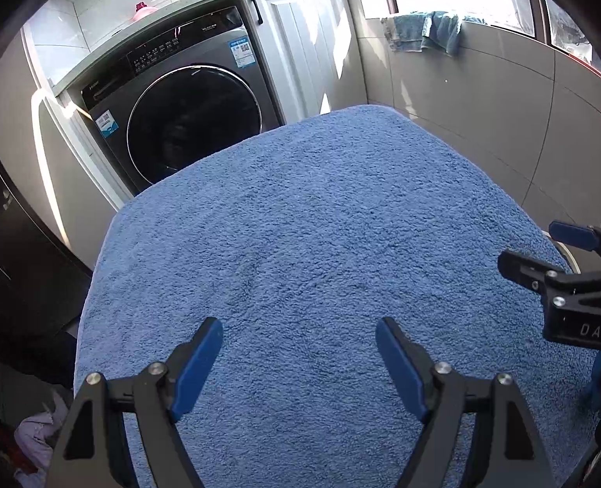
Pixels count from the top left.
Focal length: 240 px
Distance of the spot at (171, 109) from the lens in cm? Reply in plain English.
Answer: About 60.6 cm.
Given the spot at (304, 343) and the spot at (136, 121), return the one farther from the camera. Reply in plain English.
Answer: My answer is the spot at (136, 121).
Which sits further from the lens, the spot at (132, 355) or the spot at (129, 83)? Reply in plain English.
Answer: the spot at (129, 83)
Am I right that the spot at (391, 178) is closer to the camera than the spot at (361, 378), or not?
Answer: No.
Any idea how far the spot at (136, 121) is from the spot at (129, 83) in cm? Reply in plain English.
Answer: About 14.3 cm apart.
